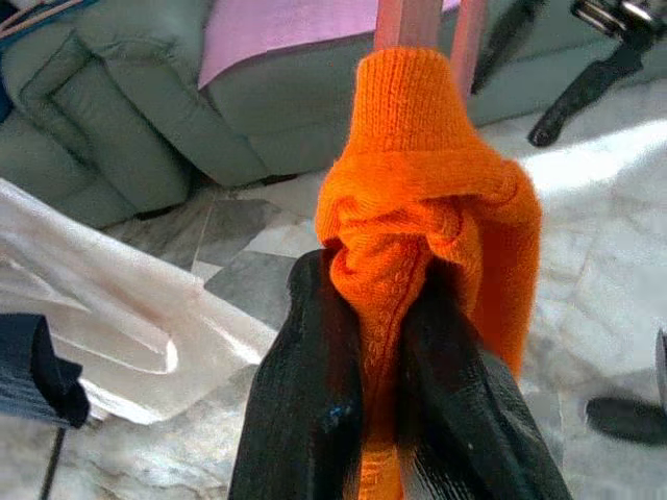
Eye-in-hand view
The camera is separated from the spot at pixel (617, 383) by 0.741 metres.
The camera is separated from the spot at pixel (256, 27) by 0.878 metres.
The camera is separated from the spot at pixel (352, 200) by 0.066 metres.
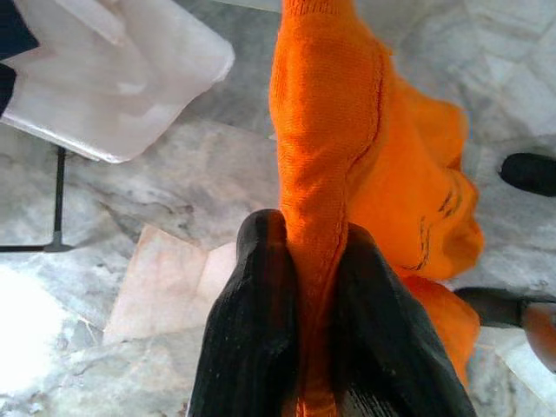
The camera is separated from the spot at pixel (357, 176) by 0.077 metres.
The camera is separated from the spot at pixel (8, 153) by 1.105 metres.
The camera is separated from the spot at pixel (522, 216) by 0.646 metres.
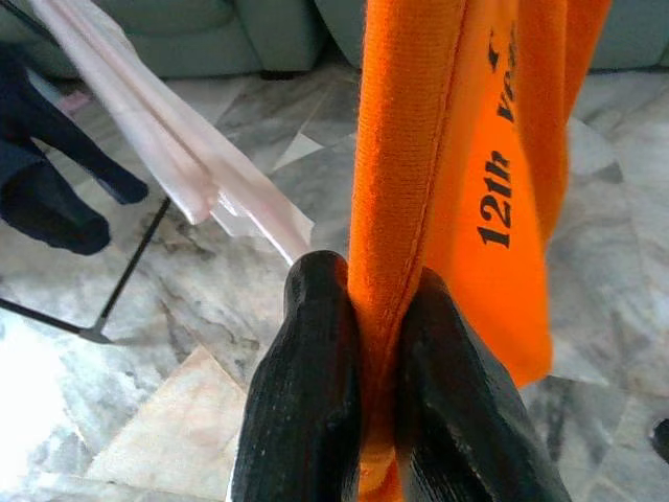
The camera is separated from the spot at pixel (462, 55) by 0.064 metres.
The camera is separated from the spot at pixel (649, 254) by 0.762 metres.
The camera is separated from the spot at pixel (618, 378) by 0.664 metres.
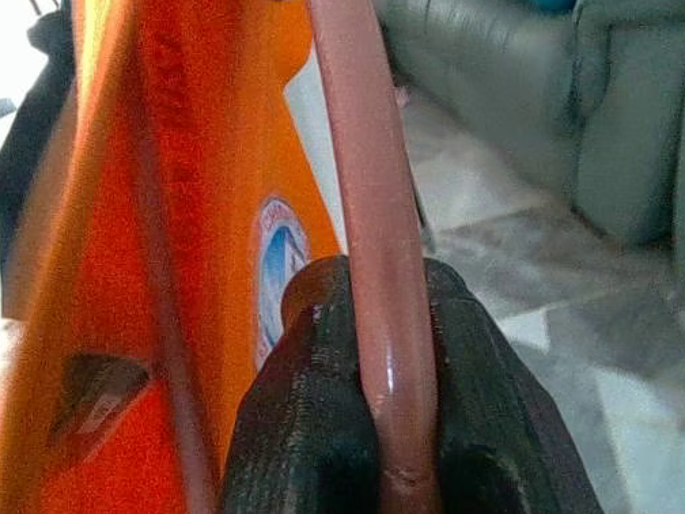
The camera is separated from the spot at pixel (370, 34) by 0.069 metres.
The camera is separated from the spot at pixel (575, 291) by 1.088 metres.
The camera is separated from the spot at pixel (661, 56) by 0.838 metres.
